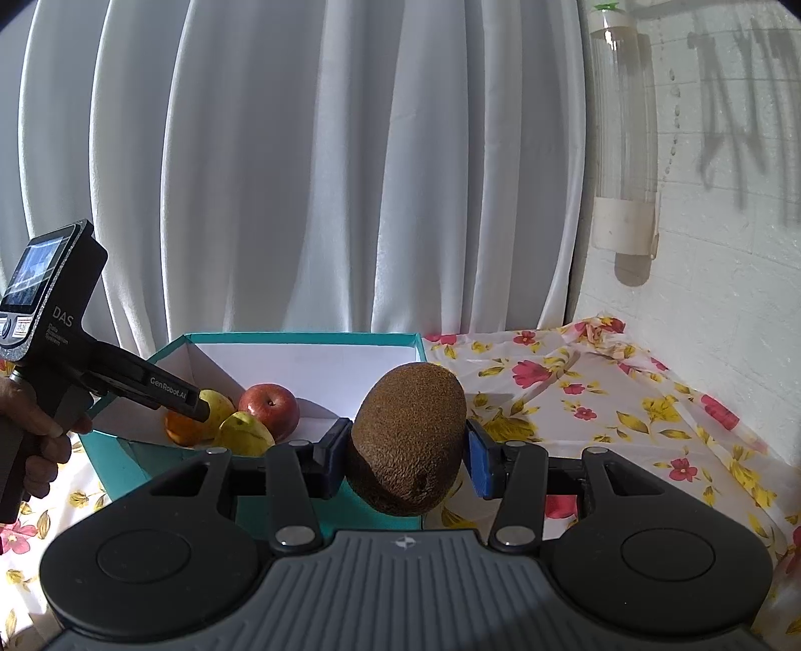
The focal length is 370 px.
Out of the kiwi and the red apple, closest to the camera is the kiwi.
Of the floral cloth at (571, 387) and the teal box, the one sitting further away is the floral cloth.
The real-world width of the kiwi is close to 3.7 centimetres.
